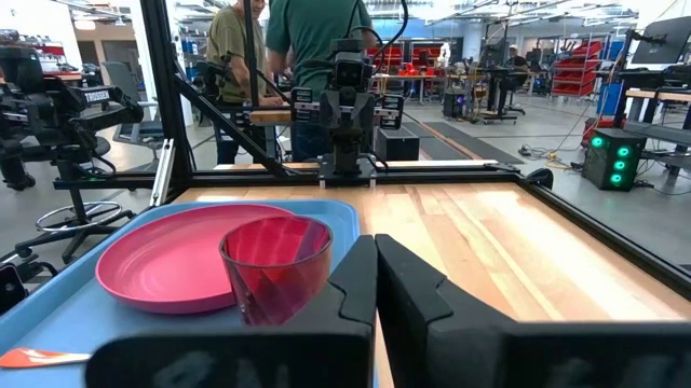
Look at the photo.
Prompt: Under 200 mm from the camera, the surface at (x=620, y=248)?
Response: No

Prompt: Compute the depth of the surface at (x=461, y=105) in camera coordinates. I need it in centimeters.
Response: 511.1 cm

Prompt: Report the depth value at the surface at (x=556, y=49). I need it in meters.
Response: 5.000 m

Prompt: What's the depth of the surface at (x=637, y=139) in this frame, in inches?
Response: 111.5 in

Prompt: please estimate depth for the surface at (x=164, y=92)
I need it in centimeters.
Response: 71.6 cm

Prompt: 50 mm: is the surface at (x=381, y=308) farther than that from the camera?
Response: Yes

